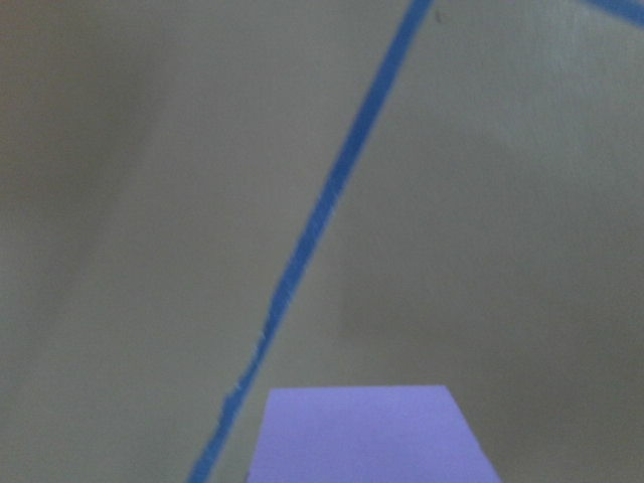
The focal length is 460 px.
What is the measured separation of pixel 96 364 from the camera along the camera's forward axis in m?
0.25

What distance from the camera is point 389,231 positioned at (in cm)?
22.8

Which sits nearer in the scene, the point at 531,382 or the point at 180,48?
the point at 531,382

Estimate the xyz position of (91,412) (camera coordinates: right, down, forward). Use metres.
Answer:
(-0.127, 0.095, 0.255)

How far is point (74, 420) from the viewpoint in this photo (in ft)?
0.84

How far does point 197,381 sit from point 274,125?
0.460ft

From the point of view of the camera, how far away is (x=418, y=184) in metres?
0.23

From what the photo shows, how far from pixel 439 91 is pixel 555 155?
0.06 m

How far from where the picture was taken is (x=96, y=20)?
25.2cm

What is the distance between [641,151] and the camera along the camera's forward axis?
21.2cm

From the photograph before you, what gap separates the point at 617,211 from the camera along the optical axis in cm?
21.4

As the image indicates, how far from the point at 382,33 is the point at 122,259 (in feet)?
0.59

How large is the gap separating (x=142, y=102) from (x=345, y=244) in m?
0.13

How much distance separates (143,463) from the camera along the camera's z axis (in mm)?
251

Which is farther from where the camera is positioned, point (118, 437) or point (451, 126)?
point (118, 437)

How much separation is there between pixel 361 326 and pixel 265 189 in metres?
0.09

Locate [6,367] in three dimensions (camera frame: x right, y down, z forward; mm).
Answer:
(-178, 72, 261)

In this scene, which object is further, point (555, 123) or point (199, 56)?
point (199, 56)

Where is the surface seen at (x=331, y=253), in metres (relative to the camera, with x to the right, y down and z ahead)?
(0.005, 0.007, 0.233)

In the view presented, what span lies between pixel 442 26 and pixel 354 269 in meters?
0.13

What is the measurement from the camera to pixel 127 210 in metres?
0.25
